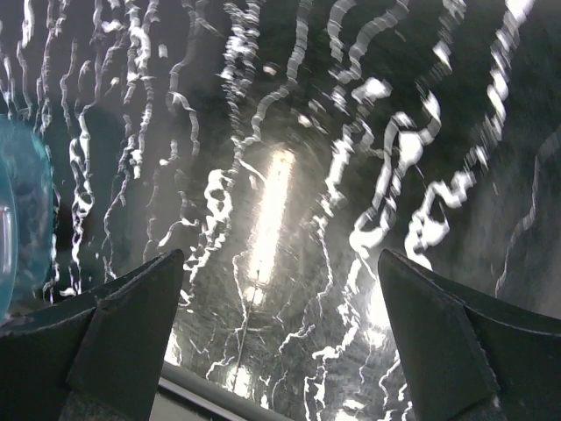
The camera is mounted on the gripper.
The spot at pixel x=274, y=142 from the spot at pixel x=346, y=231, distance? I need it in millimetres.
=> I'd say 90mm.
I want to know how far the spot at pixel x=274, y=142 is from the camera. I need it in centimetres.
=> Its depth is about 27.3cm.
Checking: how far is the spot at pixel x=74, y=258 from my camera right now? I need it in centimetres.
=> Approximately 37.0cm.
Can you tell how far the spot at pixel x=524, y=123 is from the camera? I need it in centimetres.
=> Around 21.5cm.
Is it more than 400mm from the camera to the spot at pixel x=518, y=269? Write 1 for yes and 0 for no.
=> 0
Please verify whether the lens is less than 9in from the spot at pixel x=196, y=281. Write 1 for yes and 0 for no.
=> 0
